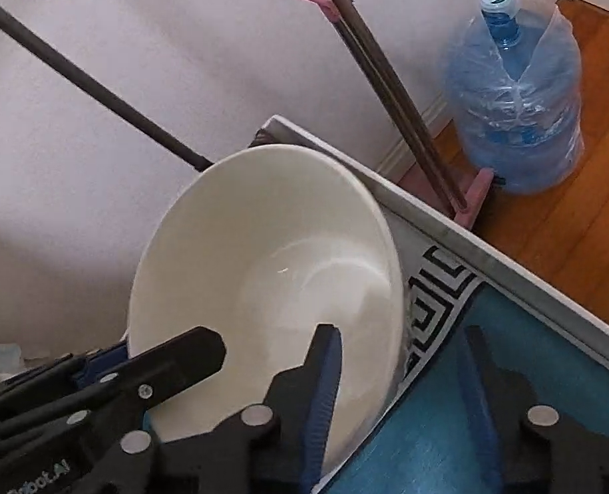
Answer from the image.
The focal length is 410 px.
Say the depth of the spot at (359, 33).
~34.1cm
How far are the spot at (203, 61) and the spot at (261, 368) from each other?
~48.1cm
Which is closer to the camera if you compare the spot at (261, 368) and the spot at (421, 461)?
The spot at (421, 461)
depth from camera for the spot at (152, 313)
~15.1cm
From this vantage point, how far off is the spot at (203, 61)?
~51.4cm
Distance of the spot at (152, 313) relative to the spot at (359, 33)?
~31.0cm
